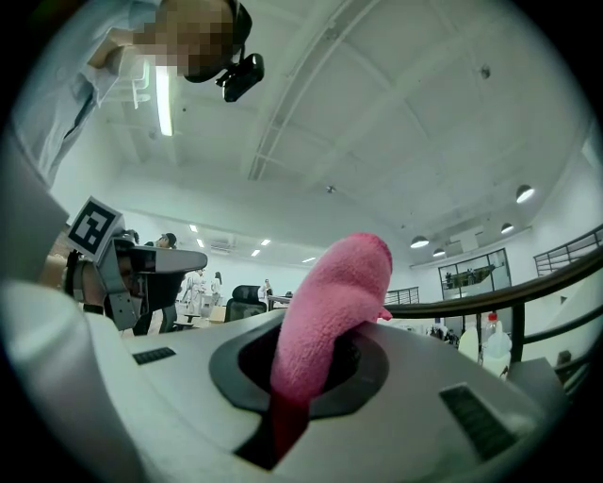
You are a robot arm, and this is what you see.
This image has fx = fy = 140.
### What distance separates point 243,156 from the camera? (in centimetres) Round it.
It's 233 cm away.

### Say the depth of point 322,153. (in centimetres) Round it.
About 253 cm from the camera.

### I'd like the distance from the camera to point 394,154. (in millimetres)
Close to 2390 mm.

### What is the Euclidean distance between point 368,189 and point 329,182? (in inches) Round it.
It's about 43 in.

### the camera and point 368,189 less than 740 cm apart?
Yes

